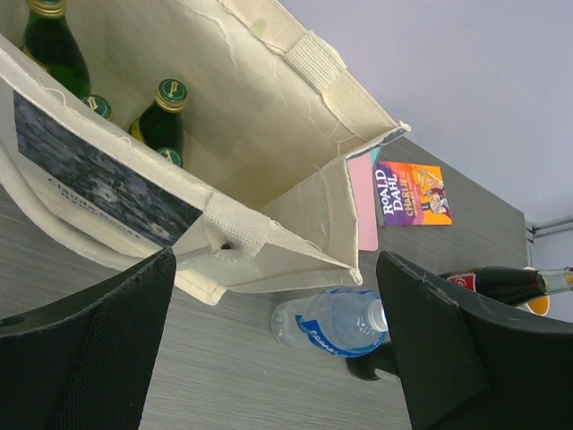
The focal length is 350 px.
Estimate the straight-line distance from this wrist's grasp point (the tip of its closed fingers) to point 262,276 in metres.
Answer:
0.181

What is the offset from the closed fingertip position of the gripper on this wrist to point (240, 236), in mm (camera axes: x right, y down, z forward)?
(-22, -8, 44)

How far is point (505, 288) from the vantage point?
44.5cm

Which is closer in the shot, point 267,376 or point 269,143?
point 269,143

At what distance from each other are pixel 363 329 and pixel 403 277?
25.5 cm

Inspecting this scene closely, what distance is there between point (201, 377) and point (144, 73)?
0.357 metres

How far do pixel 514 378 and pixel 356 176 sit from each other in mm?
594

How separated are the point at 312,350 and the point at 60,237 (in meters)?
0.360

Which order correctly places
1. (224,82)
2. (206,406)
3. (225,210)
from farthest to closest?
(206,406) > (224,82) > (225,210)

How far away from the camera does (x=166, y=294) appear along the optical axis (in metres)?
0.136

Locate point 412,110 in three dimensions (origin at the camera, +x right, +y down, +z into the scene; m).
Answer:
(0.248, -0.210, 0.694)

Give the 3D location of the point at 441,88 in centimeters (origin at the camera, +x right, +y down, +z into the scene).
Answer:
(28.0, -23.3, 63.3)

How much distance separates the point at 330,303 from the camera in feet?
1.249

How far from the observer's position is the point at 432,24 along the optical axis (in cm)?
53.4

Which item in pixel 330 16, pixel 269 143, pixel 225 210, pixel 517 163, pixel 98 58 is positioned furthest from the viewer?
pixel 517 163

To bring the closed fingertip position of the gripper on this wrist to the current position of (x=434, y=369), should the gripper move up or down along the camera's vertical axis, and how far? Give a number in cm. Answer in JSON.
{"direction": "down", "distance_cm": 2.4}

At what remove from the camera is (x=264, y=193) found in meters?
0.439

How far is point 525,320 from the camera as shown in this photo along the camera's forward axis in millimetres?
77

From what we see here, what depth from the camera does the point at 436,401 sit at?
0.313ft

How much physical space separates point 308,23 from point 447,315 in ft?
1.964

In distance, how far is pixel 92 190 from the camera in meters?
0.335

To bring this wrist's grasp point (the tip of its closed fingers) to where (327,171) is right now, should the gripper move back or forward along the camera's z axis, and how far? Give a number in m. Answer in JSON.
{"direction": "forward", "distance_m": 0.103}

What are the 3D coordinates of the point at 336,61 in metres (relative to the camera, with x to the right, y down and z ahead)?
(0.037, -0.119, 0.269)

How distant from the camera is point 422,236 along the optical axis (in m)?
0.696

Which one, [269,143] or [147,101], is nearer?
[269,143]

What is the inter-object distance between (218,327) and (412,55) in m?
0.529

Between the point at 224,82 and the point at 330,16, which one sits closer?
the point at 224,82
